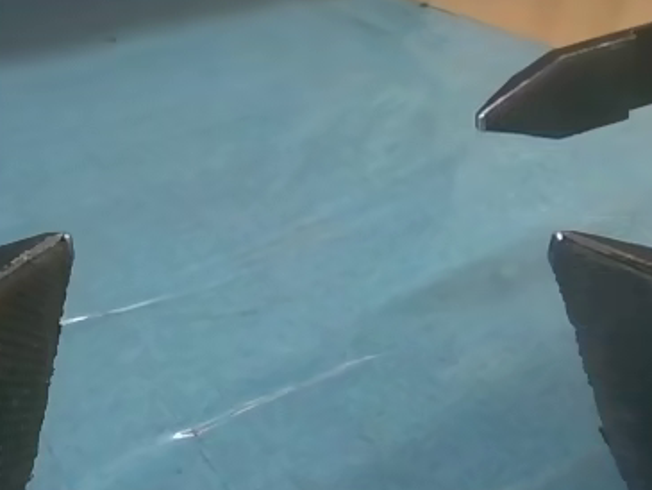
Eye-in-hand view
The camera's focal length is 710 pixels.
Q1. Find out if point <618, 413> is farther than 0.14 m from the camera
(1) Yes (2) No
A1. 2

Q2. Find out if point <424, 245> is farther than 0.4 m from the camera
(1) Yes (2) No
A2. 2

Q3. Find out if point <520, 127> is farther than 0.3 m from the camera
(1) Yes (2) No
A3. 2

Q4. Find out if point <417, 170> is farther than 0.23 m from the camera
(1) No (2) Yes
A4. 2

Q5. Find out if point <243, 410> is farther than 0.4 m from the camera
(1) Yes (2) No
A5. 2

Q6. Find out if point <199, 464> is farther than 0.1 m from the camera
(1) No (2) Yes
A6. 2

